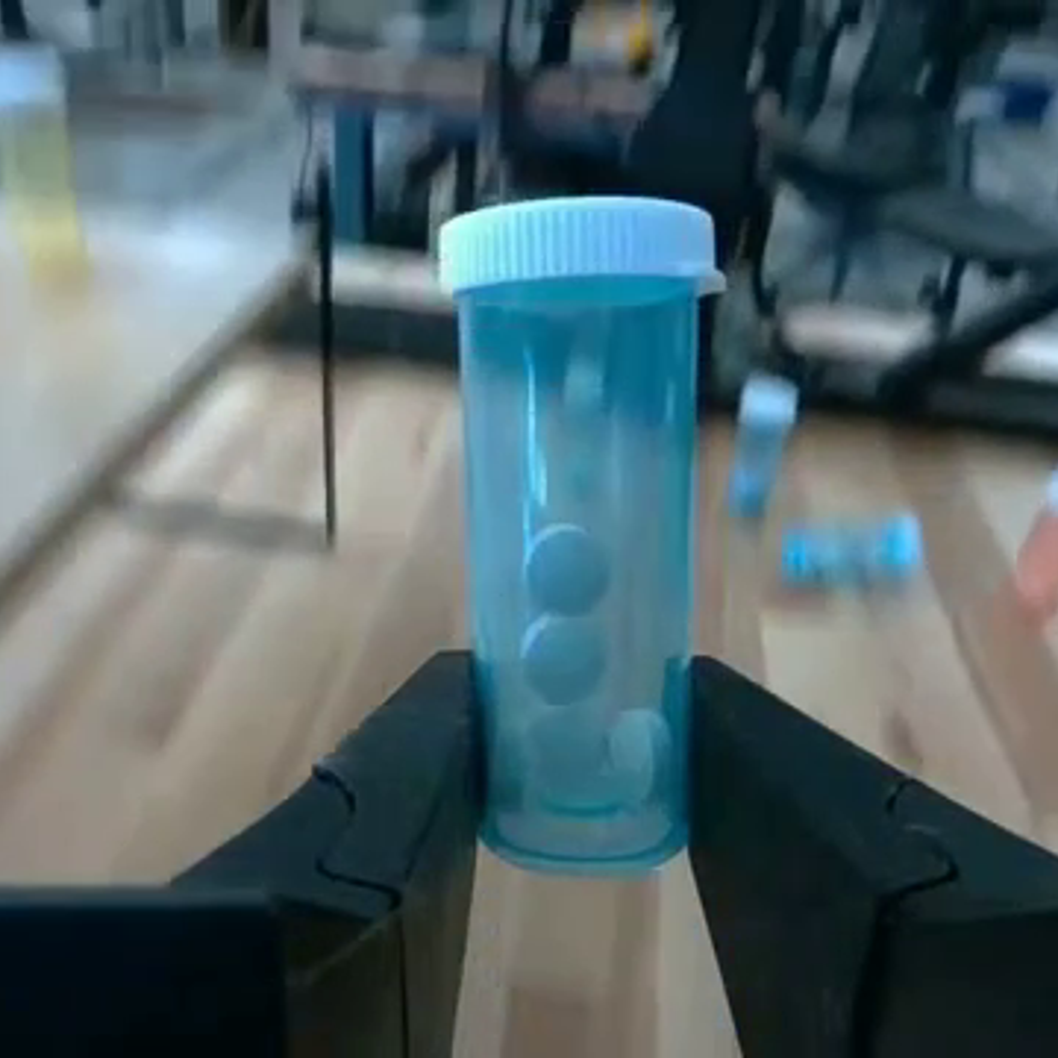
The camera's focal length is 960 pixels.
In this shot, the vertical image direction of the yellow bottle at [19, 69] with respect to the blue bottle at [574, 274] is up.
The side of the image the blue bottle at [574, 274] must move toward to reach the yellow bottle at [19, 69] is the left.
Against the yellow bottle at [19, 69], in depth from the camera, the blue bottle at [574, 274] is closer.
